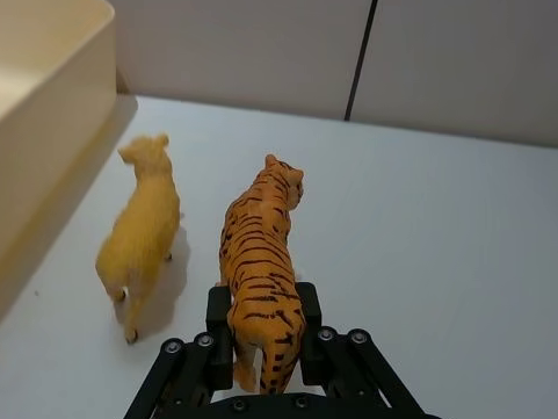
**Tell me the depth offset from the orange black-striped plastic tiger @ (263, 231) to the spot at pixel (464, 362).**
6.0 cm more distance.

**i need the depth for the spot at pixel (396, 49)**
It's 35.5 cm away.

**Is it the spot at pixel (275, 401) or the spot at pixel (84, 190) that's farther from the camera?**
I'd go with the spot at pixel (84, 190).

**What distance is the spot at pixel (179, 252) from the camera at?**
26.0 cm.

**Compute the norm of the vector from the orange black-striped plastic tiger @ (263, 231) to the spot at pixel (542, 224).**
About 24.0 cm apart.

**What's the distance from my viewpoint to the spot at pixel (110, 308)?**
Roughly 22.5 cm from the viewpoint.

